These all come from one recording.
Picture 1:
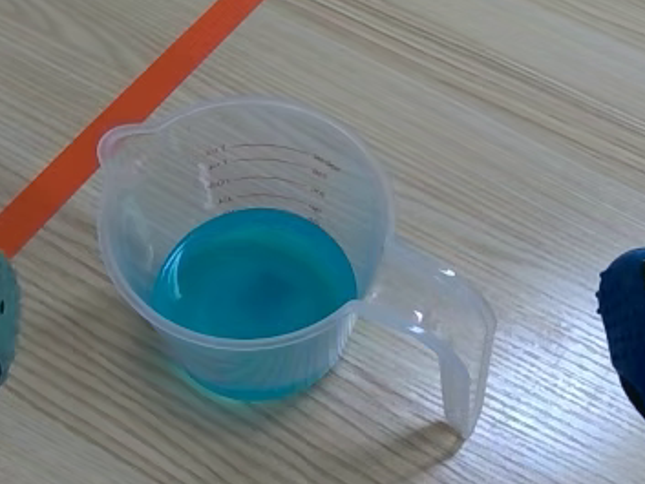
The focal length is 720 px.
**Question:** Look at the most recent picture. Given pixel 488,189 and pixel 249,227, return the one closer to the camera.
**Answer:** pixel 249,227

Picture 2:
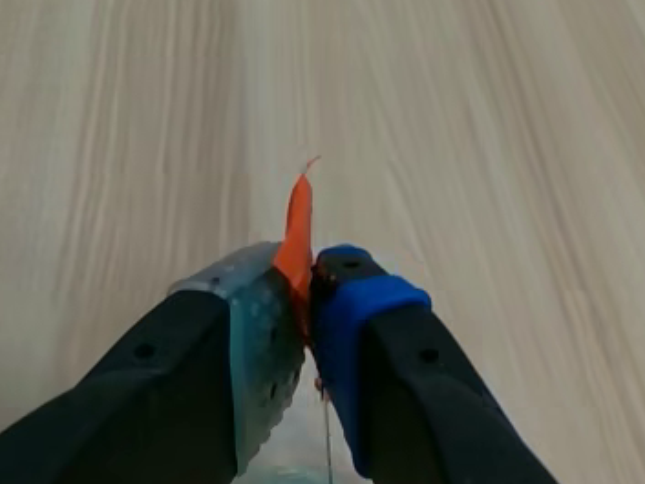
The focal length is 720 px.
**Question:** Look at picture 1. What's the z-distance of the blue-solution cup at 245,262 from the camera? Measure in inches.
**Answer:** 11.4

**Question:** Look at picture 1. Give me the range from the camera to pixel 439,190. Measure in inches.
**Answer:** 13.5

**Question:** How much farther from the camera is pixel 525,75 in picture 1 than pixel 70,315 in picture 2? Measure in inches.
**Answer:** 3.5

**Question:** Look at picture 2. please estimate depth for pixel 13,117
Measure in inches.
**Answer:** 13.7

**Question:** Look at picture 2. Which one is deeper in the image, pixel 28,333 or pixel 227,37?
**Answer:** pixel 227,37

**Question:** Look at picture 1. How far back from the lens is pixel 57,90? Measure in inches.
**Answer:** 14.3

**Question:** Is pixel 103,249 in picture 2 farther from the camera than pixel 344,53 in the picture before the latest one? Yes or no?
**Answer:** No.

